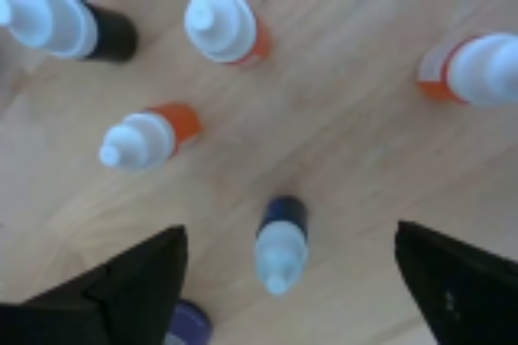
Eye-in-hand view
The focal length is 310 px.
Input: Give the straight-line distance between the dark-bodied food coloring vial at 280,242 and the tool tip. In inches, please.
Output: 0.4 in
